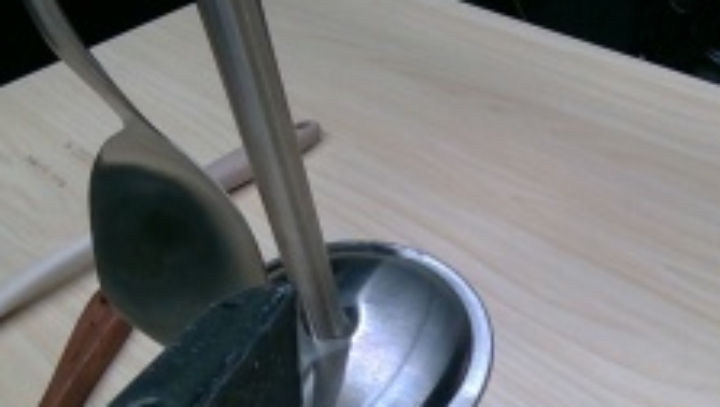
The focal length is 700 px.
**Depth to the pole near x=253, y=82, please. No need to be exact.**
24 cm

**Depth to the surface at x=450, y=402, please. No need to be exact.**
30 cm

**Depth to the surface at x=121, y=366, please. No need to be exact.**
35 cm

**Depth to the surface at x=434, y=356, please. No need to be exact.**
31 cm

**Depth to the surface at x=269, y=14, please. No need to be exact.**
63 cm

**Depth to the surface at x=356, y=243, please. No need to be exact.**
38 cm

